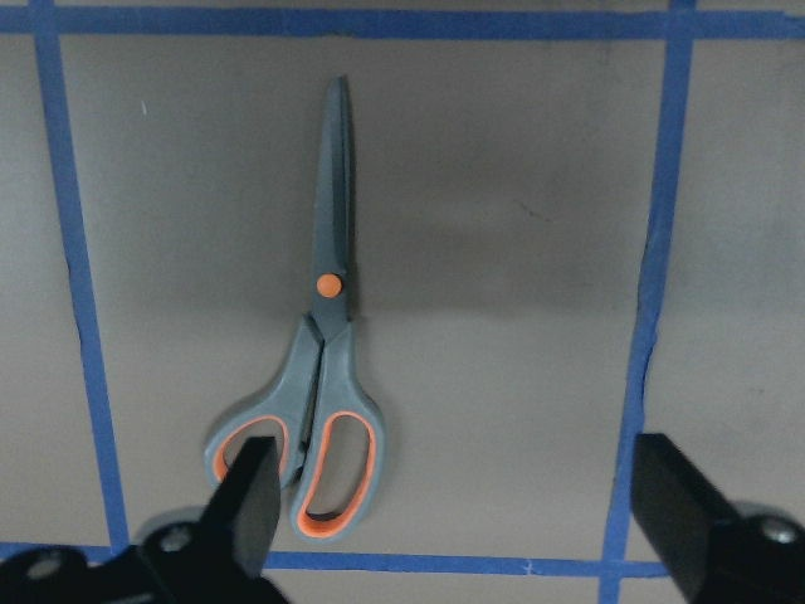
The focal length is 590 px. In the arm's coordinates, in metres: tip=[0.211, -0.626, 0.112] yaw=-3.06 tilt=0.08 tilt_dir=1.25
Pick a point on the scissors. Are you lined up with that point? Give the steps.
Scissors: pixel (317, 371)
Where the gripper would land: (451, 332)
Gap right in the picture ~ -0.056 m
Gap up in the picture ~ -0.013 m
Picture right, in the arm's axes = (cos(yaw), sin(yaw)) = (cos(-3.06), sin(-3.06)) = (-0.997, -0.082)
Picture up, in the arm's axes = (-sin(yaw), cos(yaw)) = (0.082, -0.997)
Move = gap right * picture right + gap up * picture up = -0.056 * (-0.997, -0.082) + (-0.013) * (0.082, -0.997) = (0.055, 0.018) m
New position = tip + move = (0.211, -0.626) + (0.055, 0.018) = (0.266, -0.608) m
Length of the move = sqrt(0.055**2 + 0.018**2) = 0.058 m
Lined up (within 0.02 m)? 0.058 >= 0.02, so no
